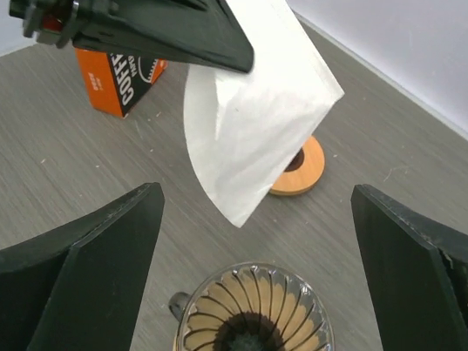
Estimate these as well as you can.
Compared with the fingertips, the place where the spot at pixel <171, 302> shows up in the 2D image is lower.
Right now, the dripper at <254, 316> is 21 centimeters from the gripper tips.
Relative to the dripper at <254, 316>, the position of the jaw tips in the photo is higher.
